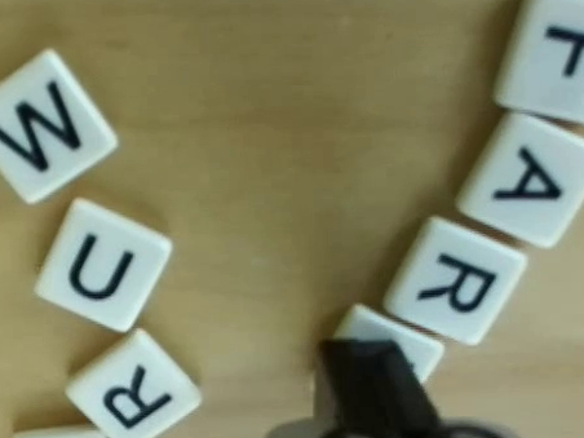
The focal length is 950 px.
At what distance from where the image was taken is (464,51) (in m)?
0.157

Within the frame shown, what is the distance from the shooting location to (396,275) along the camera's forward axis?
169 mm

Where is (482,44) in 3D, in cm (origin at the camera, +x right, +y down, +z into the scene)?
(3.0, -2.7, 15.7)

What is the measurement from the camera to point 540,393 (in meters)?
0.182

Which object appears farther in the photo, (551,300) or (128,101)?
(551,300)

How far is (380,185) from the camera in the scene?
0.537 ft

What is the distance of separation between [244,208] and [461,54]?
0.043m

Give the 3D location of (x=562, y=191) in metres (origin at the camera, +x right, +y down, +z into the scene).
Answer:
(0.044, -0.004, 0.163)

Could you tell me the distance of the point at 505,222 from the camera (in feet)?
0.540

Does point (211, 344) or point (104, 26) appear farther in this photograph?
point (211, 344)

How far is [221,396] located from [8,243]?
49 mm

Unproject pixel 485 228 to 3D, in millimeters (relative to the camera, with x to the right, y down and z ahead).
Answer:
(33, 2, 168)

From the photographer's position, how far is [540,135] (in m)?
0.160

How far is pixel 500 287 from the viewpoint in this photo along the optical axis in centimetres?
16.8

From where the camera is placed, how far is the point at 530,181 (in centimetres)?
16.2

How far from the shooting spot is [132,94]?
15.4cm

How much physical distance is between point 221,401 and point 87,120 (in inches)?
2.34

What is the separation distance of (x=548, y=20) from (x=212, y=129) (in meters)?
0.055

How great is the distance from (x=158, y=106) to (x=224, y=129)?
11 mm

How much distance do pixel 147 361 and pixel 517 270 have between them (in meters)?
0.066
